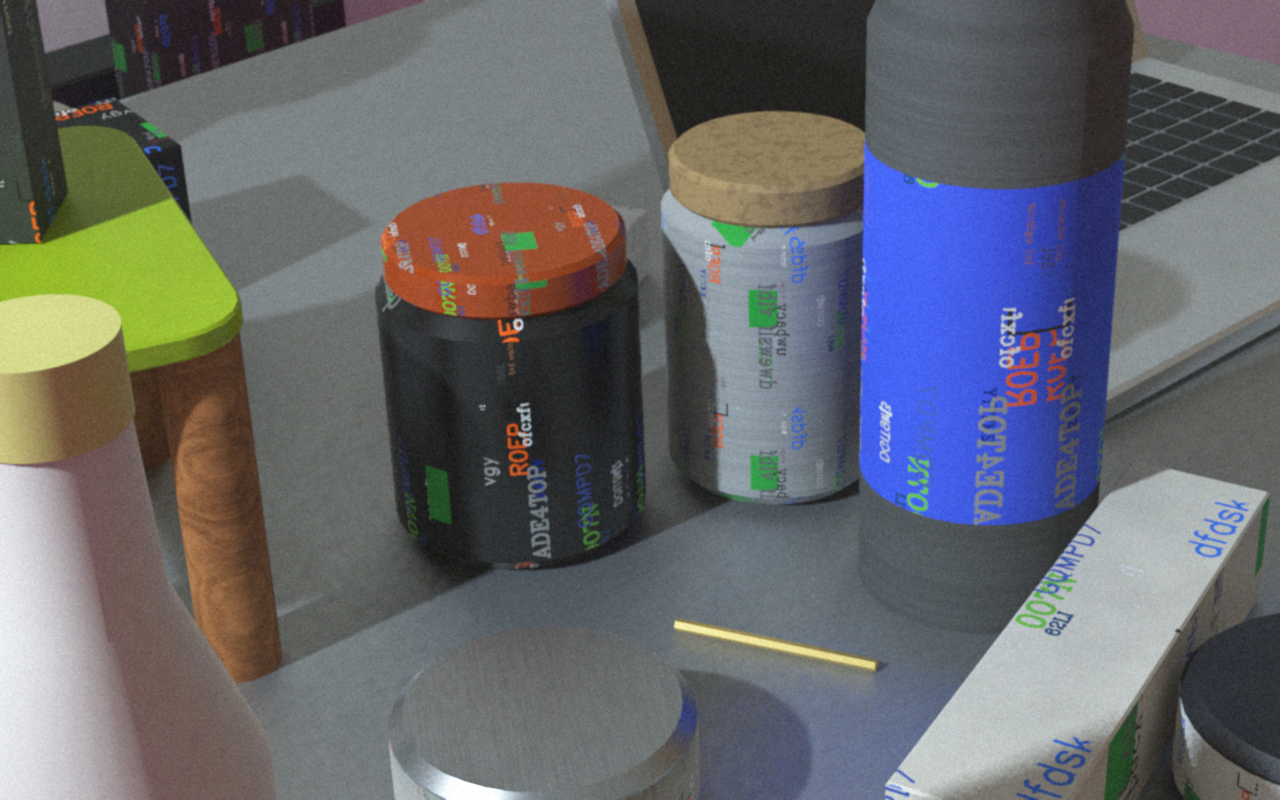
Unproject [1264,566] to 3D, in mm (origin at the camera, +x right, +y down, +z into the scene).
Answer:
(203, 54, 720)

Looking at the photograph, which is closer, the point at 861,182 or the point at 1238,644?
the point at 1238,644

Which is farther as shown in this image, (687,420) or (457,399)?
(687,420)

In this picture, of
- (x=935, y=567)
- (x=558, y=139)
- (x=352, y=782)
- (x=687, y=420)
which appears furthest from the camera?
(x=558, y=139)

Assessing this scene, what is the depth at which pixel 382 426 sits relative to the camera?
0.823 meters

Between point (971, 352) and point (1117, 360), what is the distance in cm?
19.7

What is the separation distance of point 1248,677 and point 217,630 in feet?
0.992

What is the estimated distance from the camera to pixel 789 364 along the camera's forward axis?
28.81 inches

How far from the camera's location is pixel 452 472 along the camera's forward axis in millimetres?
714

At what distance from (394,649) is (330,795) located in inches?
2.88

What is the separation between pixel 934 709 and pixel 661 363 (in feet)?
0.796

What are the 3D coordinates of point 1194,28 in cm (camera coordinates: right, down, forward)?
(80.0, -53.6, 319.5)

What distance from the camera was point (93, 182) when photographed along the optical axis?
28.30 inches

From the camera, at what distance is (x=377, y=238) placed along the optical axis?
3.201ft

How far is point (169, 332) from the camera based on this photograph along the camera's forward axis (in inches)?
24.38

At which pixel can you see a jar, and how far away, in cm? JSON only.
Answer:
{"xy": [765, 305], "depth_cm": 72.2}

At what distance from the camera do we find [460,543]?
0.726m

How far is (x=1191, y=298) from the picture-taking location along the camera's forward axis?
869mm
